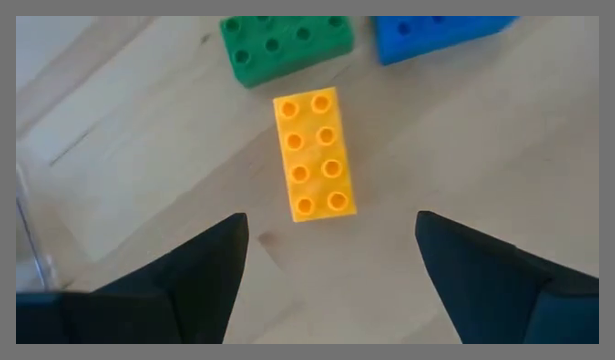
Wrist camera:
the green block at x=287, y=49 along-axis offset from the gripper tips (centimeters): 6.9
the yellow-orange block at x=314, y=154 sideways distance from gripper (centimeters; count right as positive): -0.7
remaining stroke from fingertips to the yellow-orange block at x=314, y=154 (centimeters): 4.5
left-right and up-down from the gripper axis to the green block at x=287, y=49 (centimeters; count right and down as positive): -2.0, -6.5
